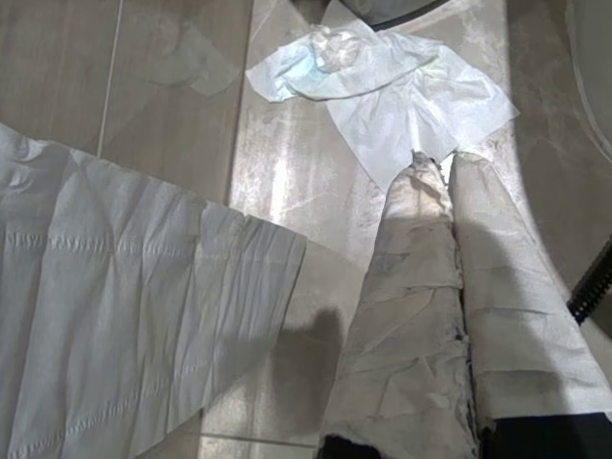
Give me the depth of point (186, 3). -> 500 mm
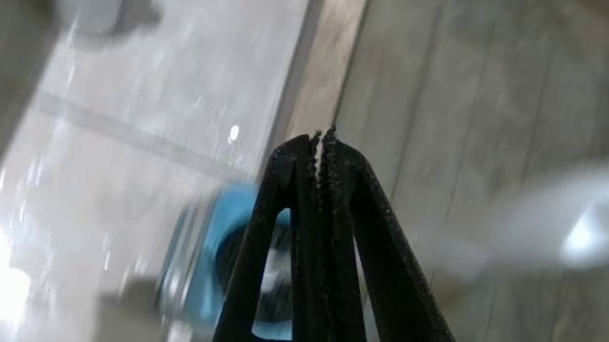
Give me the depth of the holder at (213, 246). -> 402 mm
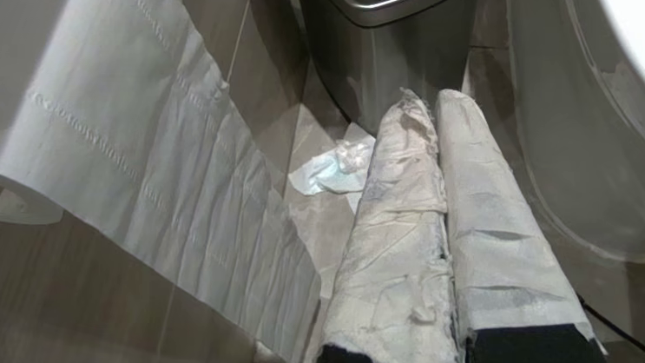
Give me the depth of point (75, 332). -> 357 mm
